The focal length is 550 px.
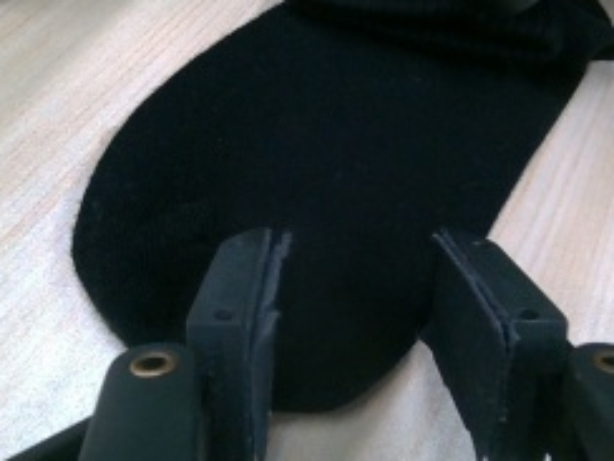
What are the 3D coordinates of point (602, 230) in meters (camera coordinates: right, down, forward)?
(0.076, 0.000, 0.141)

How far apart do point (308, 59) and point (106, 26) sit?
5.3 cm

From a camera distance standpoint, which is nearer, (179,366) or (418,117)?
(179,366)

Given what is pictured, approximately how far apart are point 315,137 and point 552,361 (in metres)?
0.070

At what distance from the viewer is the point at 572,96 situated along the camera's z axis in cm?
16.3

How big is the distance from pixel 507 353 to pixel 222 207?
5.7 centimetres

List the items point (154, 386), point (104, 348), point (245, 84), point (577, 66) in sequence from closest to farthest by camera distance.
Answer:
point (154, 386)
point (104, 348)
point (245, 84)
point (577, 66)

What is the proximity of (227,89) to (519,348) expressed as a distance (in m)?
0.084

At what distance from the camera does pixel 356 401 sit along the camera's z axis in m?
0.101

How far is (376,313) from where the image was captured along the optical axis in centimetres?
9.9

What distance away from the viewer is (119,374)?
65 millimetres

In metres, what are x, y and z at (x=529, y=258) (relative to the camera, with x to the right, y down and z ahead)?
(0.053, 0.007, 0.131)

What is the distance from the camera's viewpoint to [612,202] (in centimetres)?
14.6

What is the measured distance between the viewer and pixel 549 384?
0.224 ft

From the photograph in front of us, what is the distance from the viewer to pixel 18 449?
0.092 m

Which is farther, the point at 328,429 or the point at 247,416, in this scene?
the point at 328,429

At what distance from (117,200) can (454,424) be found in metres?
0.079

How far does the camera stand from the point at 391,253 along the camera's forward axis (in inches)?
4.16

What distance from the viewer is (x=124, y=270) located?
0.305 ft

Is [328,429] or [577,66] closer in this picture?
[328,429]

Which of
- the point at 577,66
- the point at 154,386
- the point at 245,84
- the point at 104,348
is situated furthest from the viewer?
the point at 577,66

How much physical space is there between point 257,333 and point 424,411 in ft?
0.168

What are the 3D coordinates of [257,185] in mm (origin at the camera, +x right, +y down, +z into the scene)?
(-10, -9, 108)
